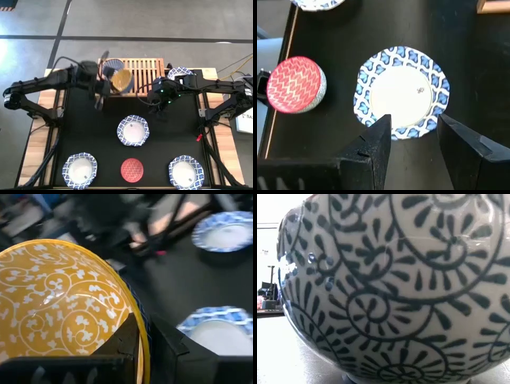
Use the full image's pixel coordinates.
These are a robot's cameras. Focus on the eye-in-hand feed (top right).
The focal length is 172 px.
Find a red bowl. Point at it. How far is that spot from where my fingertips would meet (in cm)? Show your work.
Where the fingertips would meet: at (419, 124), depth ≈ 10.9 cm
Red bowl: at (294, 84), depth ≈ 35.2 cm
Forward = object depth - fingertip depth = 35.2 - 10.9 = 24.3 cm
Right of the fingertips ≈ -23.5 cm
Down from the fingertips ≈ -4.0 cm
Distance = sqrt(forward^2 + right^2 + down^2) = sqrt(24.3^2 + (-23.5)^2 + (-4.0)^2) = 34.0 cm
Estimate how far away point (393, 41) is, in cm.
40.3
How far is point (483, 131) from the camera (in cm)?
33.0
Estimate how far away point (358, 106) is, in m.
0.331
